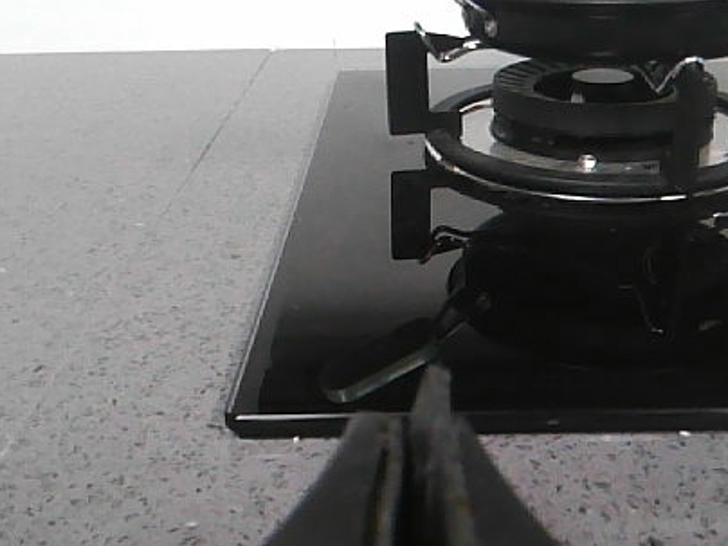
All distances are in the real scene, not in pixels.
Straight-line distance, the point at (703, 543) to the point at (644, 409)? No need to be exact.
~0.05 m

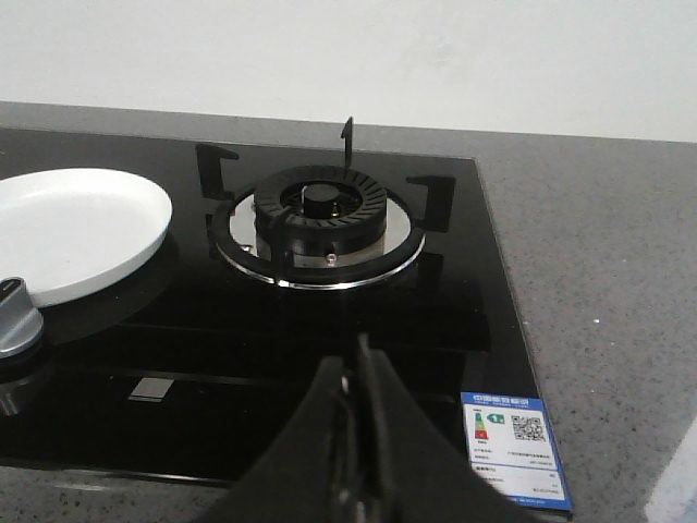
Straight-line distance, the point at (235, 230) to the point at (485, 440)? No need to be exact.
~0.25 m

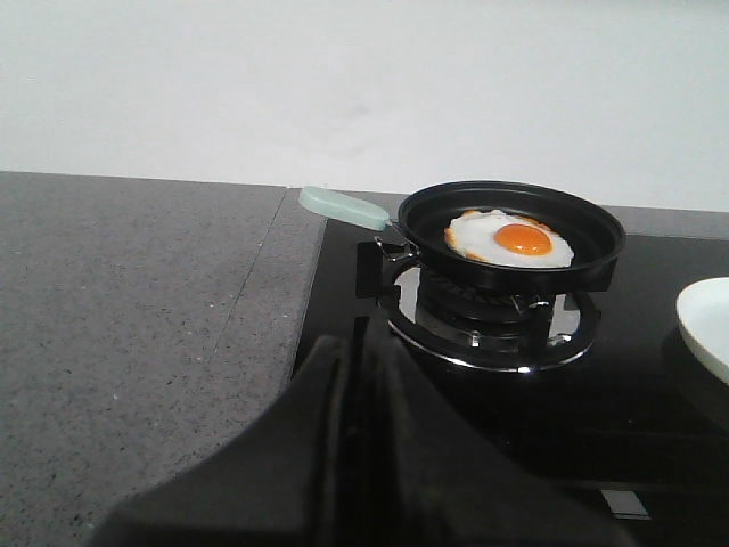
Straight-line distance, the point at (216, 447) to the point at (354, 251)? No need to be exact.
~0.27 m

